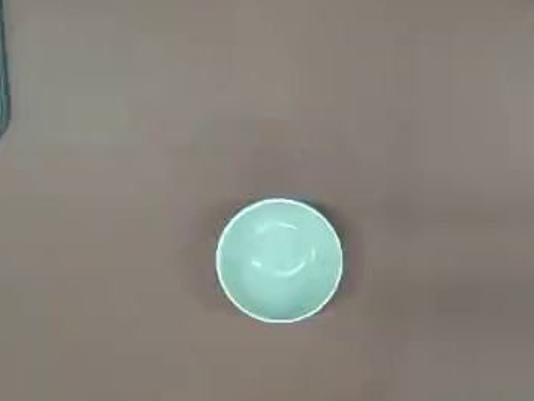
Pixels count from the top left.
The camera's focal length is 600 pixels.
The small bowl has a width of 123 millimetres.
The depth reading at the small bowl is 601 millimetres.
